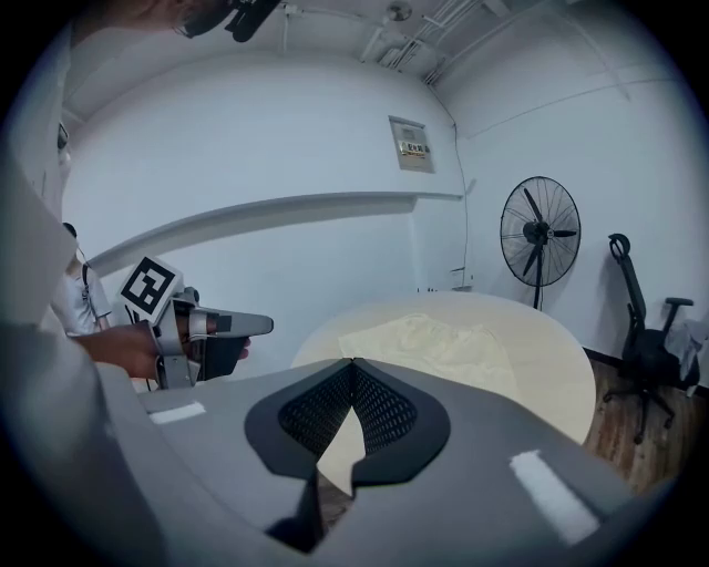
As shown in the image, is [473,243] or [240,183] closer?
[240,183]

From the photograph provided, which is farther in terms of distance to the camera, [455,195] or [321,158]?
[455,195]

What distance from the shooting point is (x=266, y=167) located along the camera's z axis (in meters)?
0.877

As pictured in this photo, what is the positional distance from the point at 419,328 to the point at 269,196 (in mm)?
1093

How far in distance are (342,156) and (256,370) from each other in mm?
1778

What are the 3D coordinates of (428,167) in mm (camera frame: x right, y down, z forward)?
(660, -1017, 1304)

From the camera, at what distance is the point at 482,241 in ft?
4.721

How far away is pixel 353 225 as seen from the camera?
1.282 m

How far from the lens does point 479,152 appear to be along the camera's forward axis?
1.203 metres

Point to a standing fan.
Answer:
(540, 235)

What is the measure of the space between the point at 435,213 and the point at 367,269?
0.868m

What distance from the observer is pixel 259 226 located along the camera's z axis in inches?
41.02

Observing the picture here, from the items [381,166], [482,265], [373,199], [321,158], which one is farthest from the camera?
[482,265]

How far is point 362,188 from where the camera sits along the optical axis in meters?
1.111

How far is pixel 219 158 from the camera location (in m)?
0.759

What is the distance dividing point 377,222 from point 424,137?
1.026m

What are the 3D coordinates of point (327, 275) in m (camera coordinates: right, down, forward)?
(-0.221, -0.023, 1.260)

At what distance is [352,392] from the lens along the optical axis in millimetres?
96
